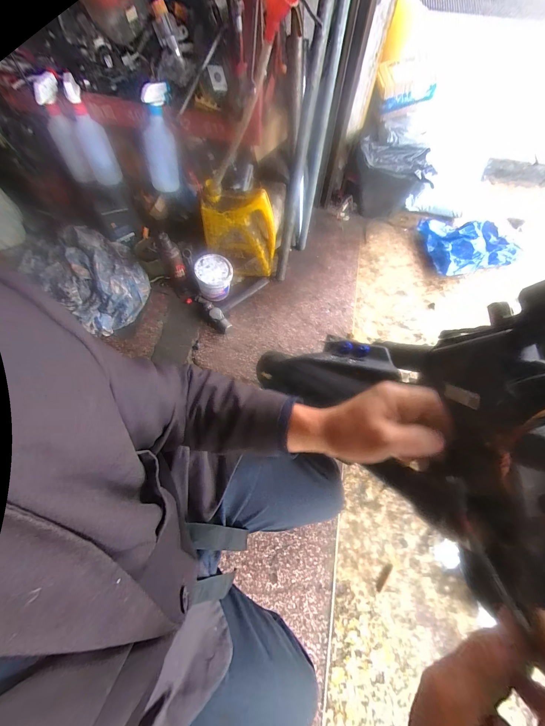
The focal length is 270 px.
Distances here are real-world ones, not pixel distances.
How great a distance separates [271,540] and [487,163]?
1.73 metres

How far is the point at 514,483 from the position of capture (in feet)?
0.71

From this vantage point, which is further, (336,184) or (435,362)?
(336,184)

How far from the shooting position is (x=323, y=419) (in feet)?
0.91

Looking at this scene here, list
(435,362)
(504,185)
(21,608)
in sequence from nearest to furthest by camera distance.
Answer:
(21,608) < (435,362) < (504,185)

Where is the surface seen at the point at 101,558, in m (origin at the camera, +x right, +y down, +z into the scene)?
(-0.108, 0.124, 0.173)

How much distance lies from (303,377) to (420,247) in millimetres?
937

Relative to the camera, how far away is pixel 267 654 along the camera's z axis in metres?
0.43

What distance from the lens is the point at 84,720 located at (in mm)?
153

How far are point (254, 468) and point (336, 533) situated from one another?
0.47 metres

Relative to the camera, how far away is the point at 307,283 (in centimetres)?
101.3

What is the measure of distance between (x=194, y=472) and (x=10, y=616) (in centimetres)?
30.9

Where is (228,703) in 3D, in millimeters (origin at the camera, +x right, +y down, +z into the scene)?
(-63, 490, 393)

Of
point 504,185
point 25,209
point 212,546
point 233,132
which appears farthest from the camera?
point 504,185

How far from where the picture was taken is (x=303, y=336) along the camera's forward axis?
0.96 metres

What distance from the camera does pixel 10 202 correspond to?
960 millimetres

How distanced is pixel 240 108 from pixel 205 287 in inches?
18.09

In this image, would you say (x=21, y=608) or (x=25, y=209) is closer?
(x=21, y=608)

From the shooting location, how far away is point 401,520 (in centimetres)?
76.7

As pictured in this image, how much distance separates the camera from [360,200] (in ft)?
3.62

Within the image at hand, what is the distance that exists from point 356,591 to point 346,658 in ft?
0.47

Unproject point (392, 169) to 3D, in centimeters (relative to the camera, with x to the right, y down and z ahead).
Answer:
(41.8, -67.9, 95.6)

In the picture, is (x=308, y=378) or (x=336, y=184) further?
(x=336, y=184)
